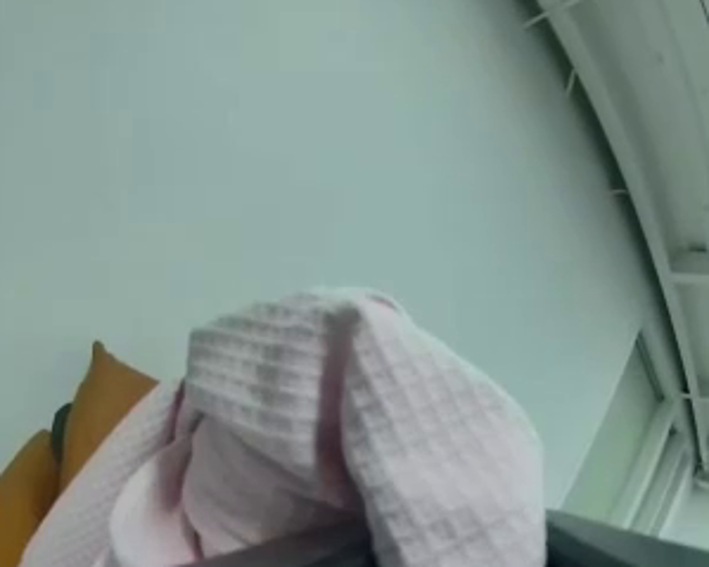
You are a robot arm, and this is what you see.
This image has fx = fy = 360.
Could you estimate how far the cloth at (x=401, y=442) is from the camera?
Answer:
6.8 cm.
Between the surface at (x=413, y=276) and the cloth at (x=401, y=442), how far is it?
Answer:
106.4 cm.
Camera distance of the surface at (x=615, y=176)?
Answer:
163.8 cm.
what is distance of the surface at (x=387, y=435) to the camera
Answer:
7.0 cm.
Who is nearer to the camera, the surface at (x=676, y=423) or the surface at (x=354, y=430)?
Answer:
The surface at (x=354, y=430).
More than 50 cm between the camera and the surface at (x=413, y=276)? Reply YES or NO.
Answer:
YES.
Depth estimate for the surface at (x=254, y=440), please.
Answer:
9.3 cm.
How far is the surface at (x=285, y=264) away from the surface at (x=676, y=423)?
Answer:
383.6 cm.
